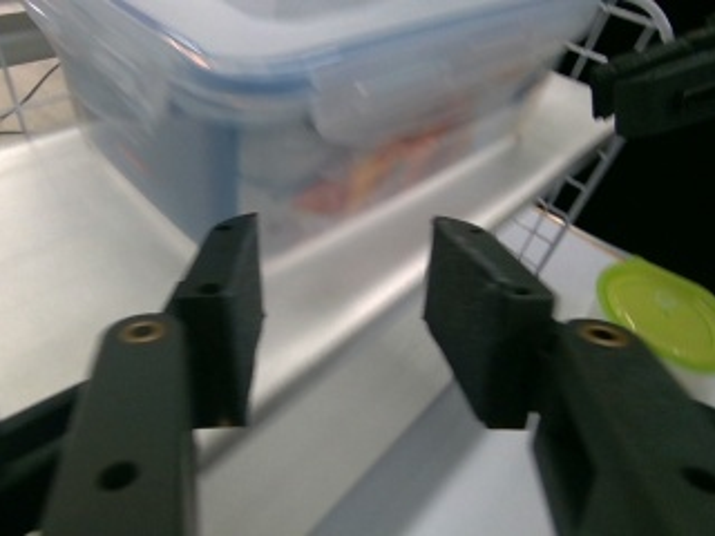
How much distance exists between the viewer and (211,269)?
0.278ft

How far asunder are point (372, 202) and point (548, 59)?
4.11 inches

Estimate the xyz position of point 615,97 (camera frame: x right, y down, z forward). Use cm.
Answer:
(10.2, -6.8, 20.2)

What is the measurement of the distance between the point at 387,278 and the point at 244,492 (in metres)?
0.19

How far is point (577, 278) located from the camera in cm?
50.5

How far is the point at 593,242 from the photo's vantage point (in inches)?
21.86

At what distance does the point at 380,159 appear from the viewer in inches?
6.61

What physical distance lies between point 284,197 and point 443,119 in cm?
7.1

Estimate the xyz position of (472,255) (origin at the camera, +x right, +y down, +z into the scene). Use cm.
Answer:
(1.8, -0.2, 8.0)

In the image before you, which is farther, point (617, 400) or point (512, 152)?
point (512, 152)

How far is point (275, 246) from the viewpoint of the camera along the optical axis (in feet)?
0.52

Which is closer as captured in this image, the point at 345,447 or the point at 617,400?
the point at 617,400

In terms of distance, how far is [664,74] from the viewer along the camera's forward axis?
0.19m

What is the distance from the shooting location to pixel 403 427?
334 millimetres

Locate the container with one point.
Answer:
[320,101]

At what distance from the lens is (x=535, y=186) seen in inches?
8.70

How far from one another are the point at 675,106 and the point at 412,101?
0.374 feet

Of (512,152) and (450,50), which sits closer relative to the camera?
(450,50)
